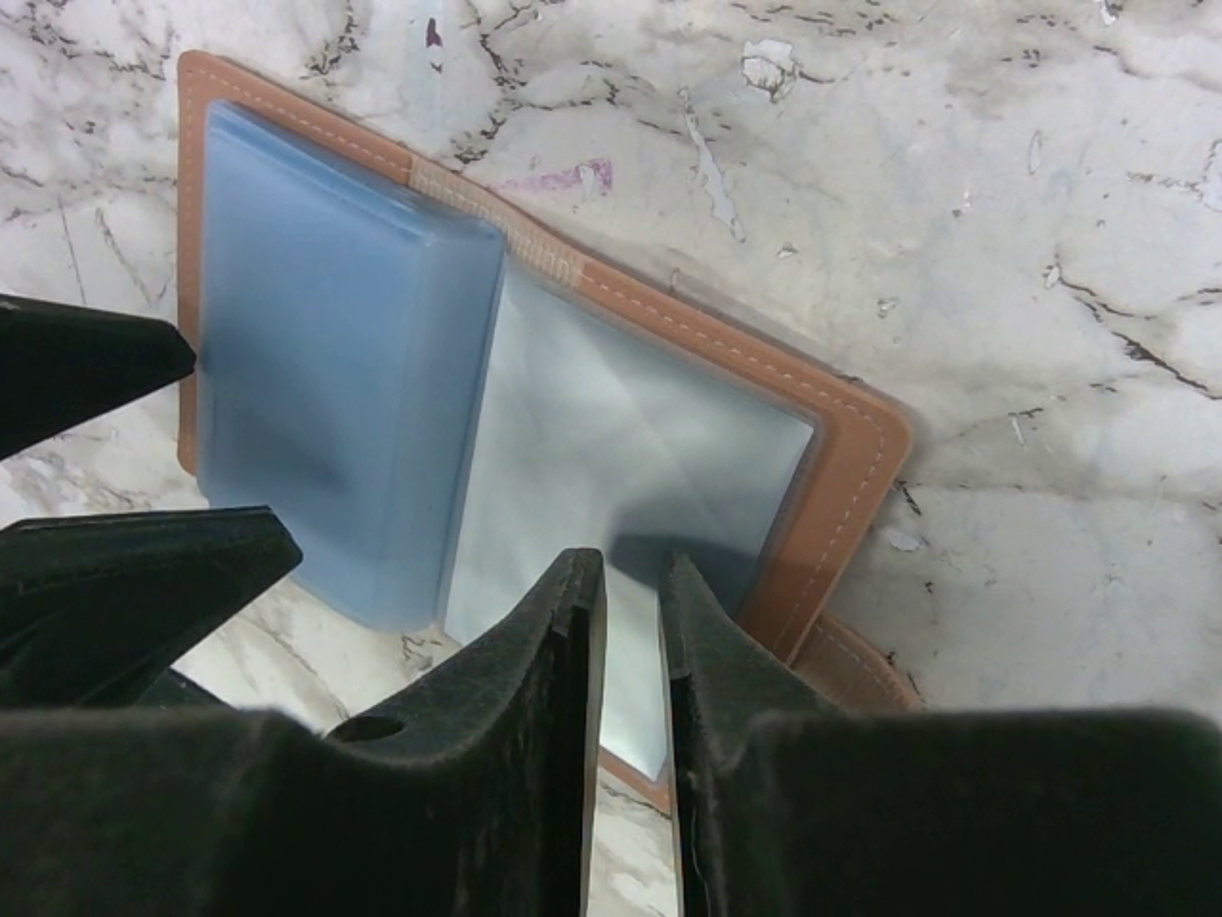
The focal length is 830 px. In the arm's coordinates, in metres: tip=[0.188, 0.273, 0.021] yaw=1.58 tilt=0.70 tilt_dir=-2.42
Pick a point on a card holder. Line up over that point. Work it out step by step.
Card holder: at (753, 415)
Going straight down, the gripper lands at: (642, 559)
Offset right in the picture ≈ 0.021 m
Offset up in the picture ≈ 0.031 m
Picture right, in the arm's axes = (cos(yaw), sin(yaw)) = (cos(1.58), sin(1.58)) = (-0.009, 1.000)
Picture up, in the arm's axes = (-sin(yaw), cos(yaw)) = (-1.000, -0.009)
Move = offset right × picture right + offset up × picture up = 0.021 × (-0.009, 1.000) + 0.031 × (-1.000, -0.009) = (-0.031, 0.021) m
Goal = tip + move = (0.188, 0.273) + (-0.031, 0.021) = (0.157, 0.294) m
Distance to move = √((-0.031)² + 0.021²) = 0.037 m
Lined up to begin with (within 0.02 m)? 0.037 ≥ 0.02, so no
